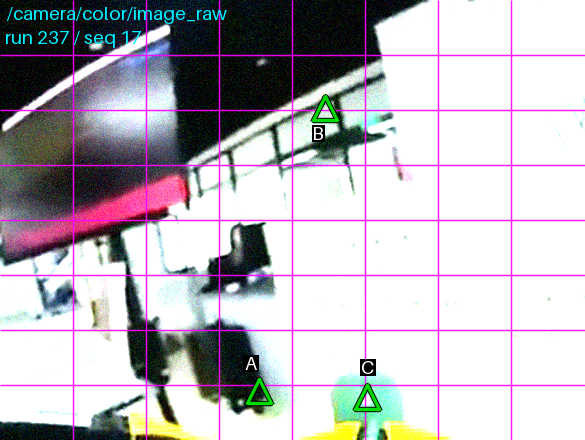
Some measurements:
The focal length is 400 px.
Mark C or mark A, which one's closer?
mark C
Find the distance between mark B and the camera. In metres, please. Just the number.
4.38
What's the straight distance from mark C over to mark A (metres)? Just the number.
2.65
